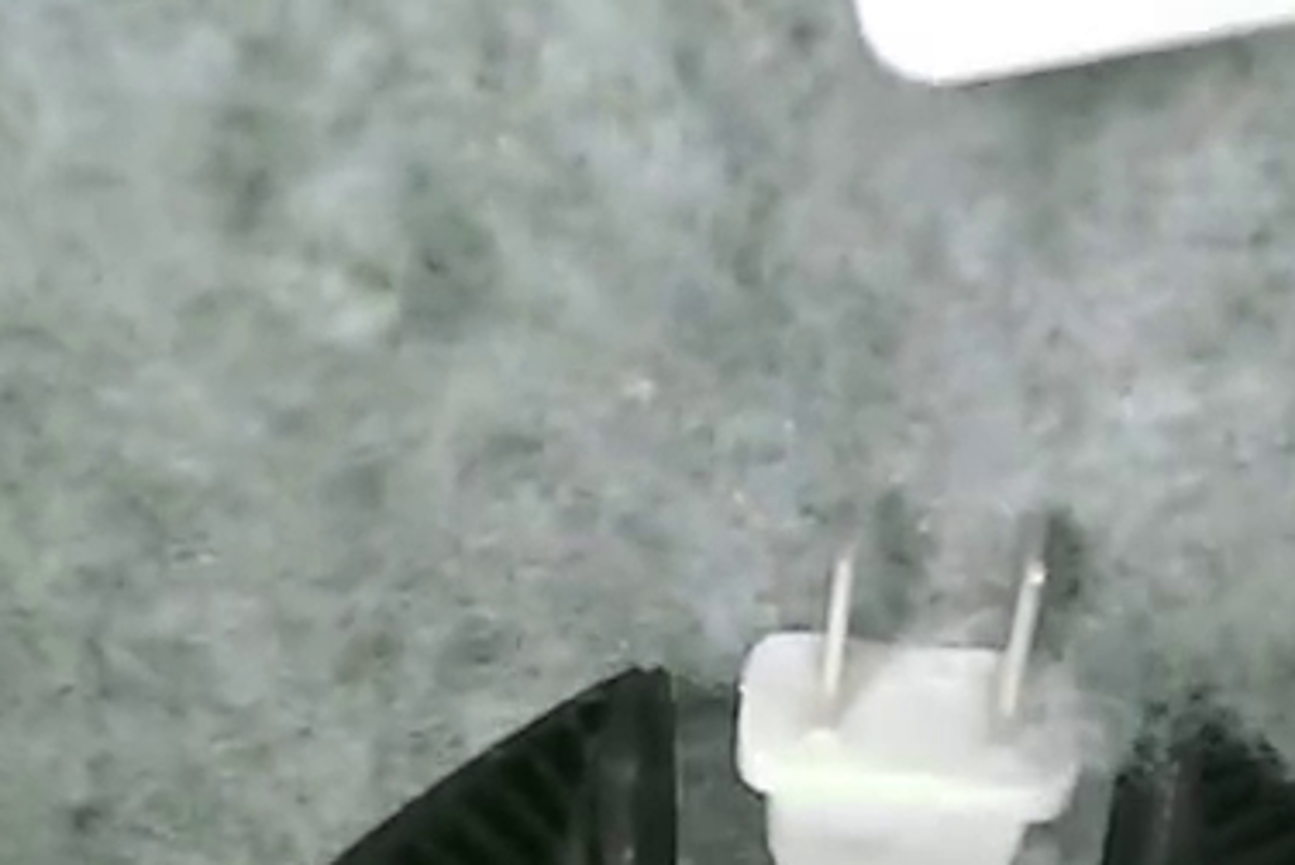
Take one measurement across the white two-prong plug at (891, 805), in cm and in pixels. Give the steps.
True size ≈ 2.5 cm
Opposite edges: (771, 831), (1074, 767)
Size in pixels = √((1074 - 771)² + (831 - 767)²) = 310 px
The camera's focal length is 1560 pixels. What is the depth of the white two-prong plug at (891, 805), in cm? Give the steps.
Depth = focal length · true size / size in pixels = 1560 · 2.5 / 310 = 12.6 cm
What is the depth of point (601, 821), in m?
0.12
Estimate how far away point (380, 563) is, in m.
0.13
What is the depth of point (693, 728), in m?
0.14
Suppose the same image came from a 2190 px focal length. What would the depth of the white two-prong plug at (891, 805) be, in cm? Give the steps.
Depth = focal length · true size / size in pixels = 2190 · 2.5 / 310 = 17.7 cm
